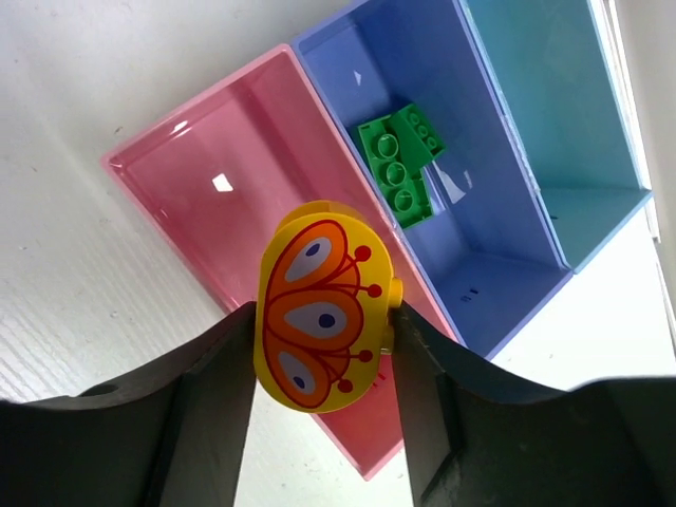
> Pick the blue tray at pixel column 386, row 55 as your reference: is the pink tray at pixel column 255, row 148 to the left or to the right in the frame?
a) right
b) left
b) left
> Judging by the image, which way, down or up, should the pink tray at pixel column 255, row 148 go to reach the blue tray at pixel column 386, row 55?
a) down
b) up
b) up
